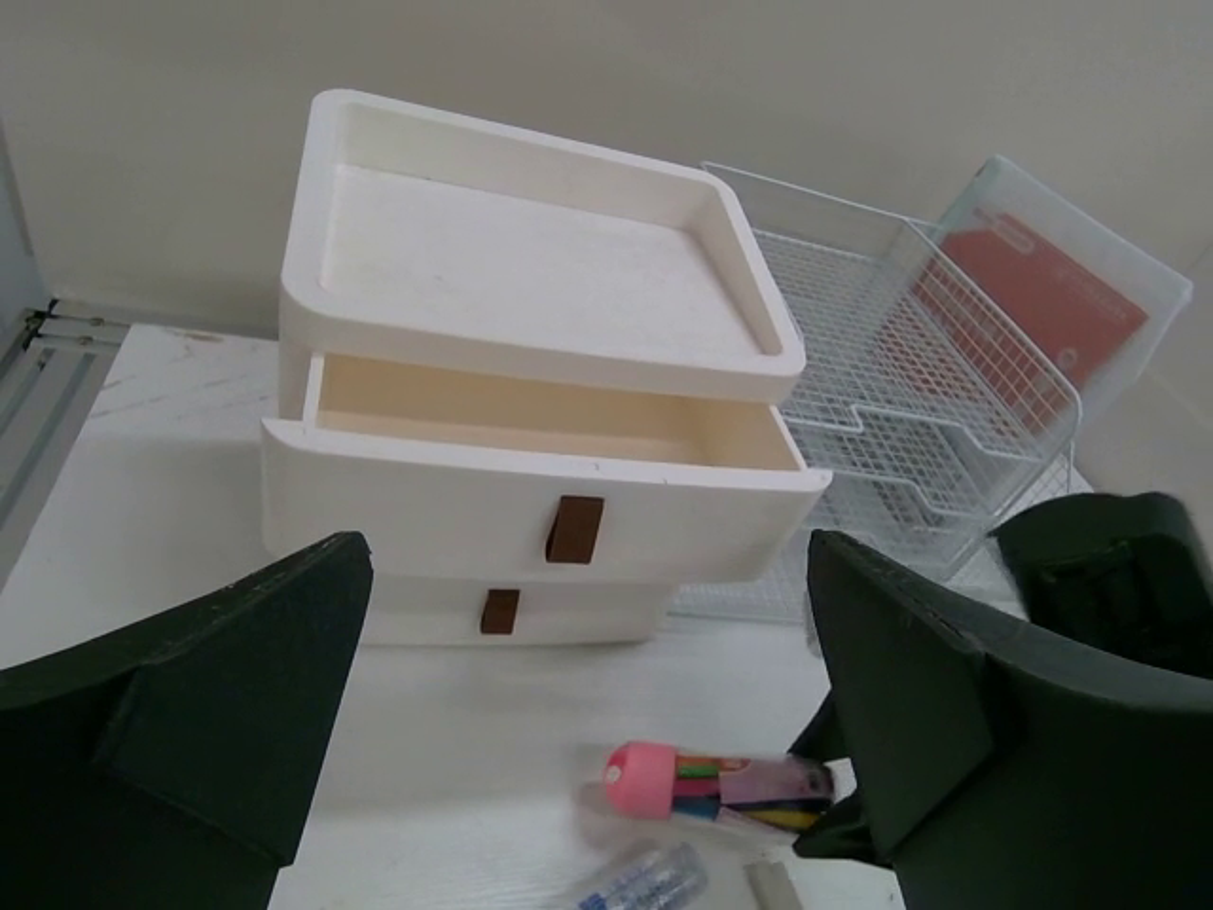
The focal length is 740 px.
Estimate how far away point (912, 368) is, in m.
0.686
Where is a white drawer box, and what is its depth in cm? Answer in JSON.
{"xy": [414, 611], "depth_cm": 47.4}
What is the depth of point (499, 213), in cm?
45.3
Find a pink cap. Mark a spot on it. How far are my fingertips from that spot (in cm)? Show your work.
Where the fingertips would meet: at (582, 546), depth ≈ 14.9 cm
Pink cap: at (637, 776), depth ≈ 42.9 cm
Ahead = object depth - fingertip depth = 42.9 - 14.9 = 28.0 cm
Right of the fingertips ≈ 2.1 cm
Down from the fingertips ≈ 16.4 cm
Total distance = √(ahead² + right² + down²) = √(28.0² + 2.1² + 16.4²) = 32.5 cm
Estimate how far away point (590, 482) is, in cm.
32.1
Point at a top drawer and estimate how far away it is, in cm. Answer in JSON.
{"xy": [469, 474], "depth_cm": 30.4}
